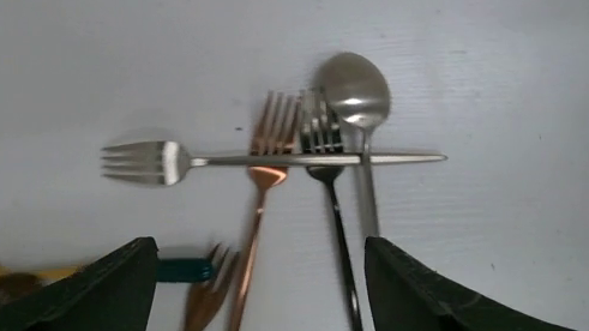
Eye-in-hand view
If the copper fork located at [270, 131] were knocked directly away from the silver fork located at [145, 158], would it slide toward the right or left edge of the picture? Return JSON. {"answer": "right"}
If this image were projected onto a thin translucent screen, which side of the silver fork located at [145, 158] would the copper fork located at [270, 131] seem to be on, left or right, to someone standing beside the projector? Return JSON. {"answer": "right"}
